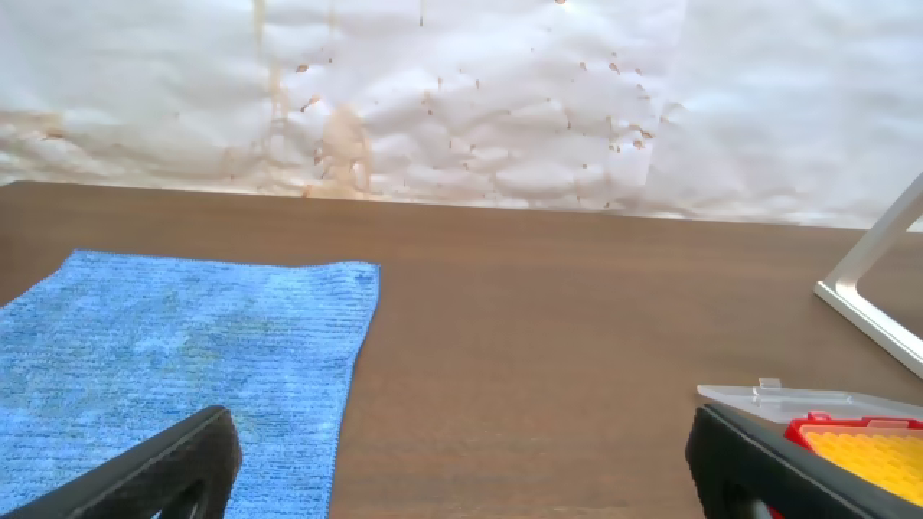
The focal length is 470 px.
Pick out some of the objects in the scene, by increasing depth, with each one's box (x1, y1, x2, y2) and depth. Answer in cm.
- red and yellow box: [785, 412, 923, 506]; 24.3 cm
- blue cloth: [0, 251, 379, 519]; 33.7 cm
- clear plastic lid: [697, 378, 923, 424]; 33.9 cm
- white metal stand: [815, 174, 923, 378]; 46.2 cm

